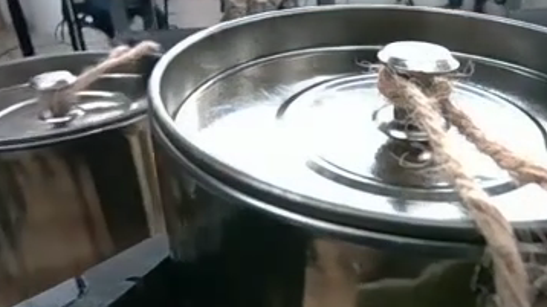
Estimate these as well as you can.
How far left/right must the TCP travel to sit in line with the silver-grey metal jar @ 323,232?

Left by 0.012 m.

